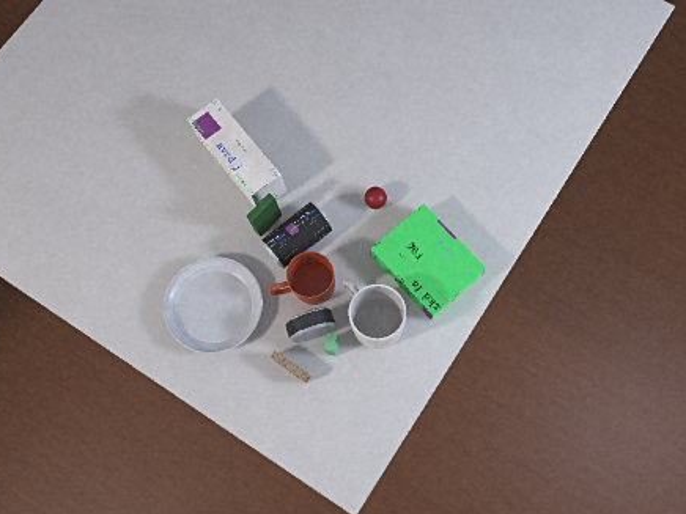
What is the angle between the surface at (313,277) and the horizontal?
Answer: About 0°.
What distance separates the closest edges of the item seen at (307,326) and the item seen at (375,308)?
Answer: About 1.0 inches.
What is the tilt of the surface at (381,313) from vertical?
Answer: About 90°.
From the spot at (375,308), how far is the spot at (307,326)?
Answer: About 5.7 inches.
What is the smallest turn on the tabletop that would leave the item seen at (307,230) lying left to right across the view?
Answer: About 39°.
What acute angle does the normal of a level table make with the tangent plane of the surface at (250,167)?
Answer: About 90°.
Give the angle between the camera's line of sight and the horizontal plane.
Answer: About 73°.
